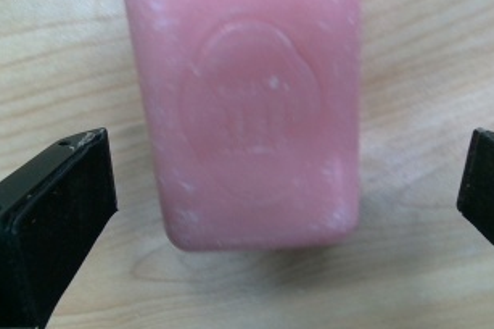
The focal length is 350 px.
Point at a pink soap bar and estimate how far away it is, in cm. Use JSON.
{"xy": [243, 8], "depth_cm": 7.5}
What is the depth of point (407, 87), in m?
0.11
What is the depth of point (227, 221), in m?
0.09
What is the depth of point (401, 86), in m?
0.11
